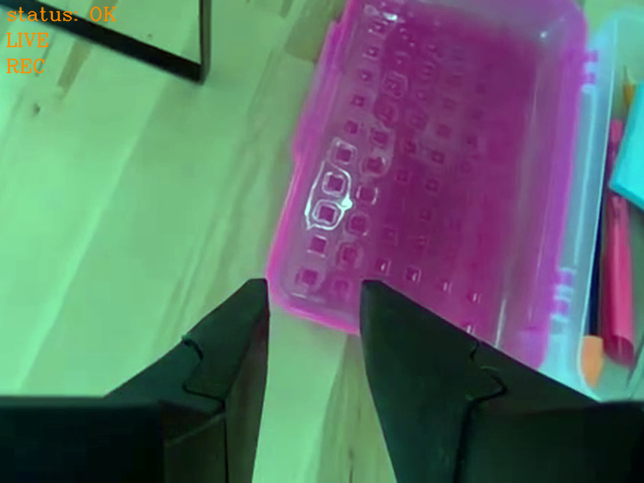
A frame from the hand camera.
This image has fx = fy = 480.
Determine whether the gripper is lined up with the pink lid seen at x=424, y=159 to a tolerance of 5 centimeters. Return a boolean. false
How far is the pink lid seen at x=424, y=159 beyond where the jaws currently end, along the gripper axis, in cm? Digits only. 16.3
